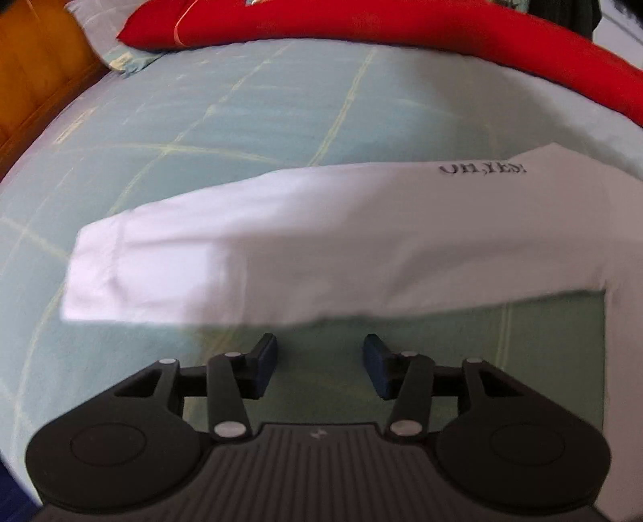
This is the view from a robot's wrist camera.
Q: the depth at the red pillow at x=361, y=19?
A: Approx. 39.1 centimeters.
Q: depth from camera for the point at x=414, y=448
A: Approx. 5.4 centimeters.
Q: Depth to the point at x=485, y=75, please.
A: Approx. 34.0 centimeters.
Q: Need the closer of the point at x=566, y=271 and the bedsheet at x=200, y=140 to the camera.
A: The point at x=566, y=271.
